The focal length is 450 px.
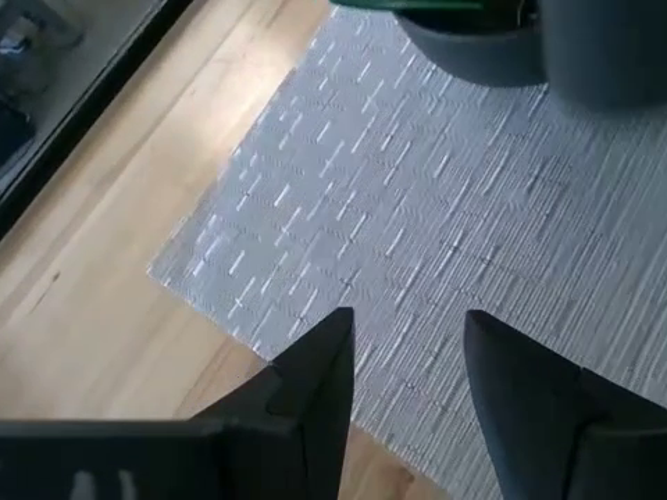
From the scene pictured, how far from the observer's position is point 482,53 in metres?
0.20

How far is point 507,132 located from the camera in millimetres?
257

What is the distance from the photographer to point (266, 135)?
353 mm

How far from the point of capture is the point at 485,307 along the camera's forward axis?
223 millimetres

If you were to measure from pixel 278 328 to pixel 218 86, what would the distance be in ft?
0.80

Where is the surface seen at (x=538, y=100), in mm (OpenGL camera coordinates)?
(121, 89, -256)

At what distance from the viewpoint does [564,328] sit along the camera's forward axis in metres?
0.20

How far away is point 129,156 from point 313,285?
0.25 m

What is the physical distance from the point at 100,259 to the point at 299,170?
7.38 inches

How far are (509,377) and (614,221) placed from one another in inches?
6.89

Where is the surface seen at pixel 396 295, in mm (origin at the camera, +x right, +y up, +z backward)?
(36, -25, -249)

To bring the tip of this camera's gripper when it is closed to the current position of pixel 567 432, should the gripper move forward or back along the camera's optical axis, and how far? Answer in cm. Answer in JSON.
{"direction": "back", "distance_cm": 4.9}

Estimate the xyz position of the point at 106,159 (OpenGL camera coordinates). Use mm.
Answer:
(-213, 86, -444)

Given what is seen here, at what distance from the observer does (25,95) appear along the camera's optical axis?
2776 millimetres

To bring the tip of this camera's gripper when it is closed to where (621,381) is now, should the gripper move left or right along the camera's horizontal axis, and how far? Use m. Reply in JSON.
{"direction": "right", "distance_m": 0.104}

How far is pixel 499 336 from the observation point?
0.09m

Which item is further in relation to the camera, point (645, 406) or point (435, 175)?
point (435, 175)

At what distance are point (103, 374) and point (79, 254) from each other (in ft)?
0.40

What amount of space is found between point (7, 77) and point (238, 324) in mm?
3475

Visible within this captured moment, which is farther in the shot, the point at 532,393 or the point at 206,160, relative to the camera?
the point at 206,160

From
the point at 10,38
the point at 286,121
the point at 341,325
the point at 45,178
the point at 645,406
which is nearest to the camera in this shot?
the point at 645,406

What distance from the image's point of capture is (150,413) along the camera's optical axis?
0.29 meters

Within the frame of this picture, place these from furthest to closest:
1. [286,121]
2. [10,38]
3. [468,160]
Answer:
[10,38] > [286,121] > [468,160]

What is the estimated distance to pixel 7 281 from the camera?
434 millimetres

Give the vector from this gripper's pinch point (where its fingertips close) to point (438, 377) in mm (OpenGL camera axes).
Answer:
(32, -43, -112)

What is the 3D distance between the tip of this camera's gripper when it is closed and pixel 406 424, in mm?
130
